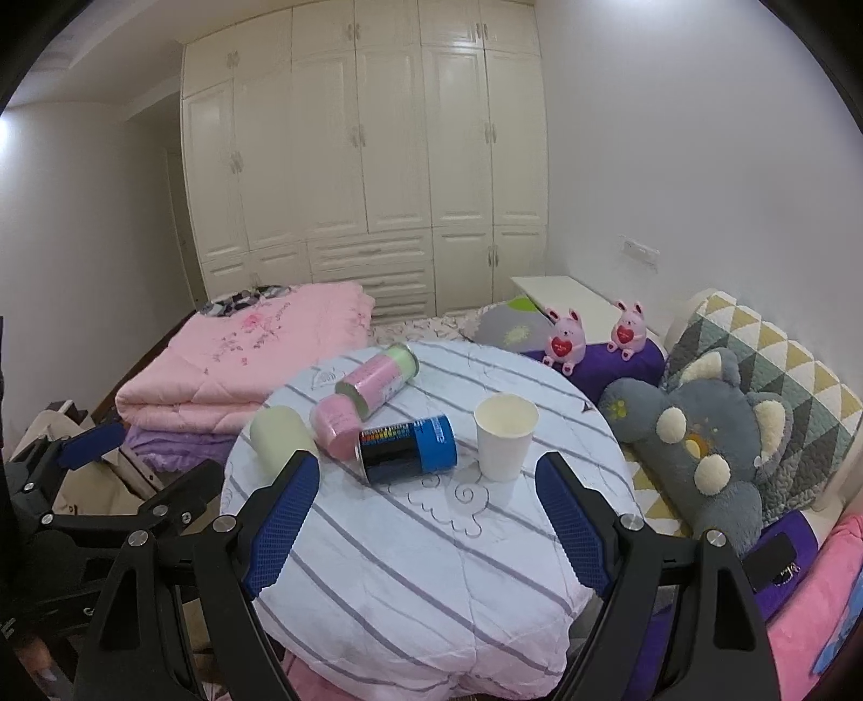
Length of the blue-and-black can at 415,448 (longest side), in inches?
Maybe 4.3 inches.
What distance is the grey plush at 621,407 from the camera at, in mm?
About 773 millimetres from the camera.
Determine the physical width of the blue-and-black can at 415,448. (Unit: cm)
Something like 6.3 centimetres.
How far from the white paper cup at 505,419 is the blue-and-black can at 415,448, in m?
Approximately 0.107 metres.
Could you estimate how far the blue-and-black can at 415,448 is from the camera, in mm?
Looks like 359 millimetres.
